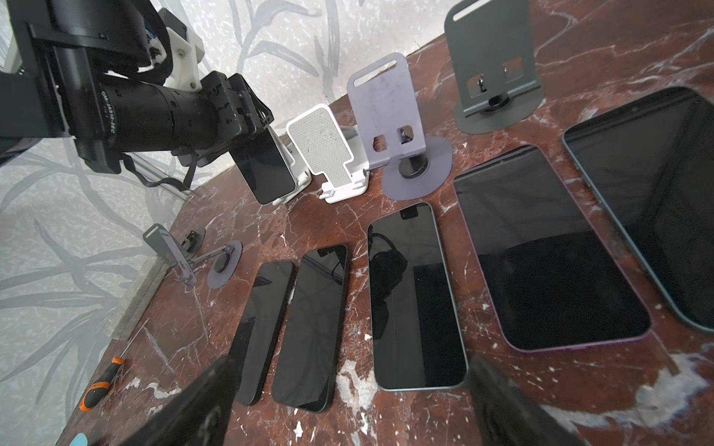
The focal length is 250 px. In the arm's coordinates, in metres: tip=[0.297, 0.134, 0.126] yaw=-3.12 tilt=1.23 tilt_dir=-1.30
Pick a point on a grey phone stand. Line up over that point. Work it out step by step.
Grey phone stand: at (487, 28)
Spot straight below the gripper: (443, 401)
Gap right in the picture ≈ 0.119 m
Gap up in the picture ≈ 0.224 m
Picture right, in the arm's axes = (cos(yaw), sin(yaw)) = (cos(-3.12), sin(-3.12)) = (-1.000, -0.022)
Picture up, in the arm's axes = (-sin(yaw), cos(yaw)) = (0.022, -1.000)
Move = gap right × picture right + gap up × picture up = 0.119 × (-1.000, -0.022) + 0.224 × (0.022, -1.000) = (-0.114, -0.227) m
Goal = tip + move = (0.297, 0.134) + (-0.114, -0.227) = (0.183, -0.093) m
Distance to move = √((-0.114)² + (-0.227)²) = 0.254 m
Lined up before the move (within 0.02 m)? 0.254 ≥ 0.02, so no
